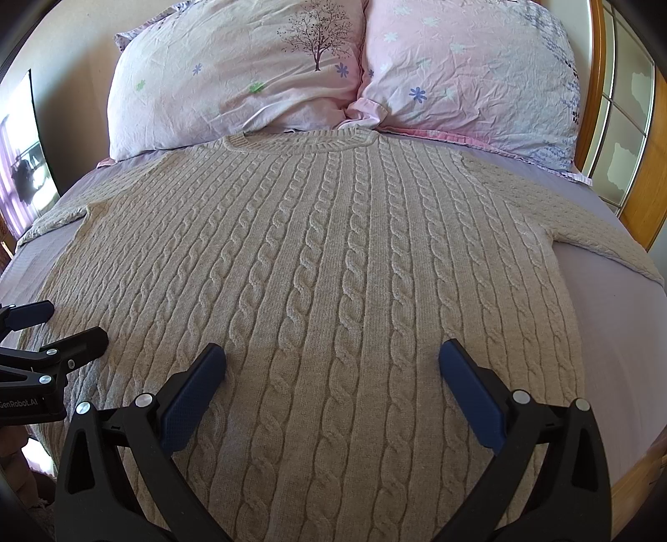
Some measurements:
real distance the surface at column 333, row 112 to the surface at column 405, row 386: 35.6 centimeters
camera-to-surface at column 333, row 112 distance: 31.8 centimeters
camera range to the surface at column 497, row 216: 18.0 centimeters
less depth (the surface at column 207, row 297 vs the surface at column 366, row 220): the surface at column 207, row 297
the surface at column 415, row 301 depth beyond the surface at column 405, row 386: 3.1 centimeters
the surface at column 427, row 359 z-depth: 10.8 centimeters
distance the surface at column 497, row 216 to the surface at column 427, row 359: 14.8 centimeters
